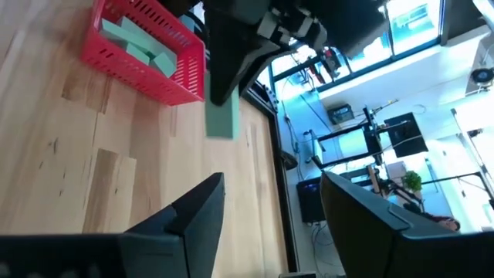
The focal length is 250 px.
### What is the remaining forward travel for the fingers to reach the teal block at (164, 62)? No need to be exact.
25 cm.

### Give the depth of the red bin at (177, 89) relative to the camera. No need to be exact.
32 cm.

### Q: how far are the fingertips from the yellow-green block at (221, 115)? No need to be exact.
12 cm.

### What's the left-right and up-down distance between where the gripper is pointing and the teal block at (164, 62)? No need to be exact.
13 cm left, 4 cm up.

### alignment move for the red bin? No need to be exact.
11 cm left, 0 cm up.

